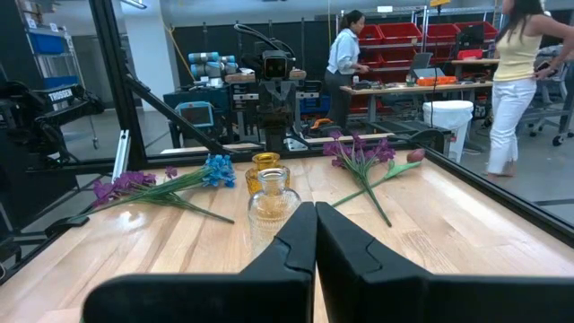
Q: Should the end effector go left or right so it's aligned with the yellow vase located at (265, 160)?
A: left
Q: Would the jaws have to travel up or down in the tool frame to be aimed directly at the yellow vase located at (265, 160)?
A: down
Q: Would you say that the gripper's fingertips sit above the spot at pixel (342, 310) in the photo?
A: yes
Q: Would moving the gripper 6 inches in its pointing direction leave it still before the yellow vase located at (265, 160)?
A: yes
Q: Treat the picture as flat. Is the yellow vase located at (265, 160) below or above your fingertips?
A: above
